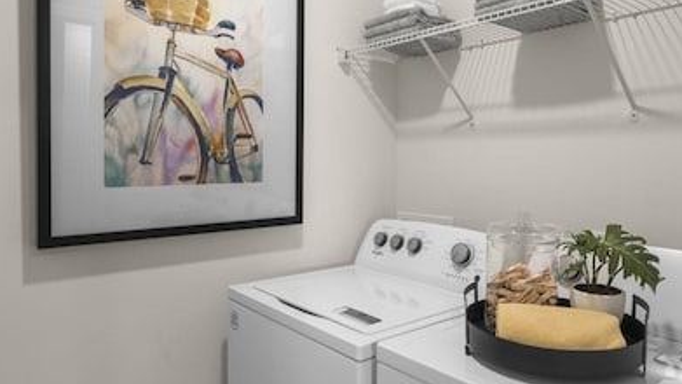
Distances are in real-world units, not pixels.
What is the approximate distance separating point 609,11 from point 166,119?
122 centimetres

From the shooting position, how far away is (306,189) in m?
1.88

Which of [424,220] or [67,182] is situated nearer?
[67,182]

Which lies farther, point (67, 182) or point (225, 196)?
point (225, 196)

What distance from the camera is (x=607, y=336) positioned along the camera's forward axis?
0.89 metres

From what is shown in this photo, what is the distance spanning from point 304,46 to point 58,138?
0.80 metres

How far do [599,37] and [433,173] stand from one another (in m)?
0.73

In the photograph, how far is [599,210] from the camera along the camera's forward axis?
1457 millimetres

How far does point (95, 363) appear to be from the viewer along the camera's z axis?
4.97 feet

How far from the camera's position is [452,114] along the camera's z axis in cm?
190

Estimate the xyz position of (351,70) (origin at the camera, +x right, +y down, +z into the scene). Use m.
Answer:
(0.04, -0.43, 1.99)

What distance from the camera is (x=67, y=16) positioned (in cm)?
142

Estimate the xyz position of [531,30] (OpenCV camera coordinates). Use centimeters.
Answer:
(55, -47, 159)

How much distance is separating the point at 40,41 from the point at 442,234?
1154 mm

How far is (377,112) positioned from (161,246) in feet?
3.01

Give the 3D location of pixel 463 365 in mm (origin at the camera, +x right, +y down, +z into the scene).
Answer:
(224, 317, 976)

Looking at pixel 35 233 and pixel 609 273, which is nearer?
pixel 609 273

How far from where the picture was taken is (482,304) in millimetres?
1163

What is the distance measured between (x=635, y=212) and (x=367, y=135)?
0.98 meters

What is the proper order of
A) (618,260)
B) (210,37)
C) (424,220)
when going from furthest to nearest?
(424,220)
(210,37)
(618,260)

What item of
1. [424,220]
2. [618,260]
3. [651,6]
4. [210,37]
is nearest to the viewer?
[618,260]

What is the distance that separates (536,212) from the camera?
1.62 meters

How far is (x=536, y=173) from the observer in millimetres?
1625
